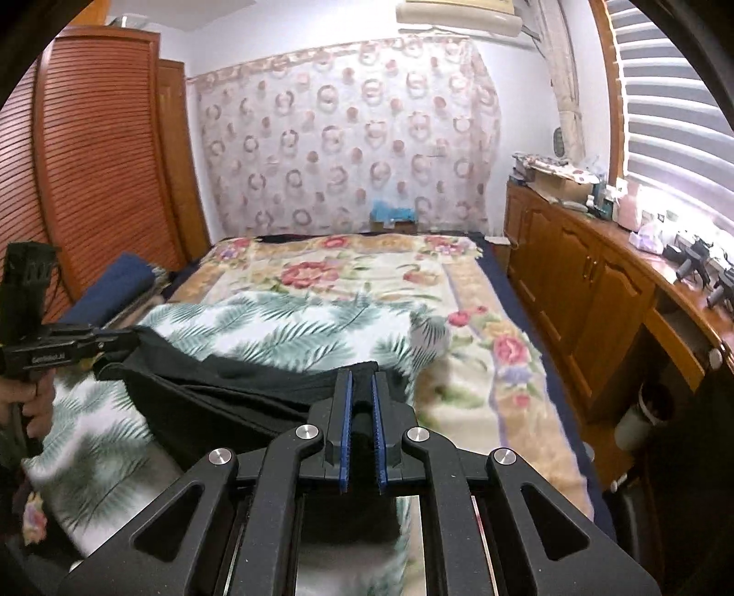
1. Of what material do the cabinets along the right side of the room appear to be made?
The cabinets appear to be made of wood.
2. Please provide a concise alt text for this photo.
A black gripper holds up dark fabric over a bed in a bedroom with wooden furniture.
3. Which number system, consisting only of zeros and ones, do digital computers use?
The binary system
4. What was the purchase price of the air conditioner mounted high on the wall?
The purchase price cannot be determined from the photo.
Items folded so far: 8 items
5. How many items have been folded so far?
8 items
6. Could you check if the patterned curtain seen at (348, 146) is closer to the camera than 140 inches?
yes
7. Tell me how far into the scene the floral blanket seen at (348, 275) sits, measured from the camera.
45.2 inches from the camera.
